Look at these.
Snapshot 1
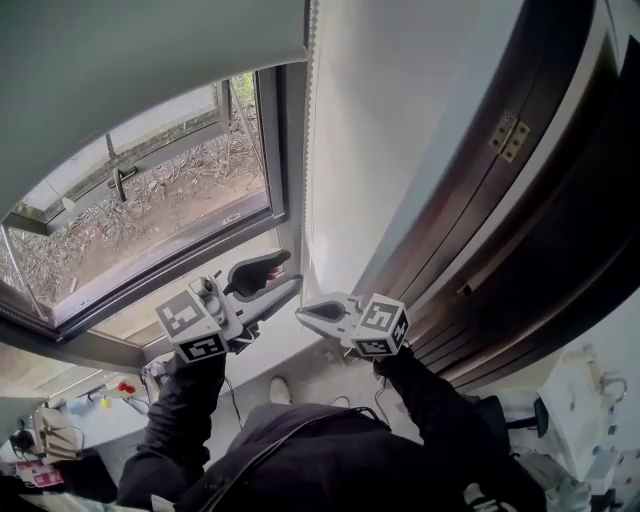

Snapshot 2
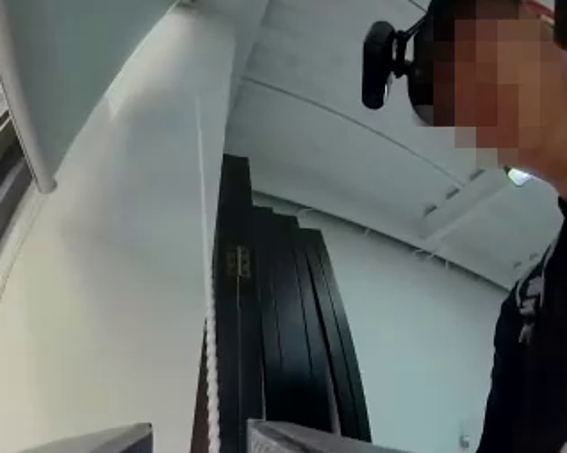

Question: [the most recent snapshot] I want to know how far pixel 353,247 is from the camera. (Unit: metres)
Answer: Approximately 2.12 meters.

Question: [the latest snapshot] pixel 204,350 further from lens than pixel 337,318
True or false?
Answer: False.

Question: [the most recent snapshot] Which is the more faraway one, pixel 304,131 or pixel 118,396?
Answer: Pixel 304,131.

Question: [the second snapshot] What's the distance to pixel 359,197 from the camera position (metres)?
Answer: Approximately 2.10 meters.

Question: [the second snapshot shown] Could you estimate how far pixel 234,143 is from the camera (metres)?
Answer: Approximately 1.69 meters.

